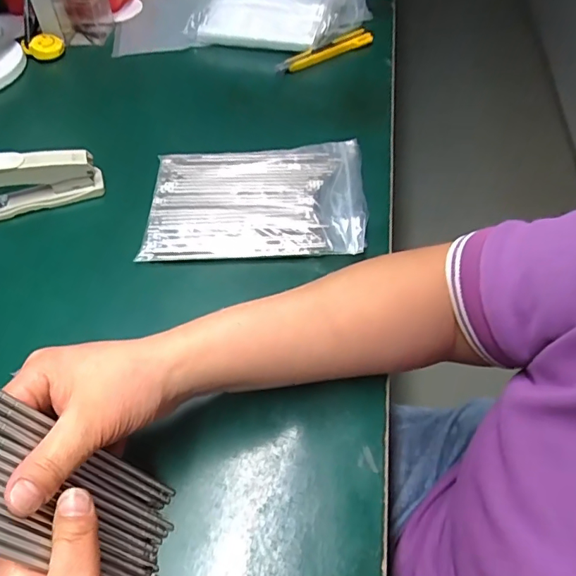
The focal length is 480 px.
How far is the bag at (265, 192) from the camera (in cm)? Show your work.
Edge pixels: (150, 207), (366, 199)
Physical size: about 19.4 cm
Size in the image = sqrt((366 - 150)^2 + (207 - 199)^2) = 216 px
Distance from the camera = focal length * physical size / size in the image = 480 * 19.4 / 216 = 43.1 cm
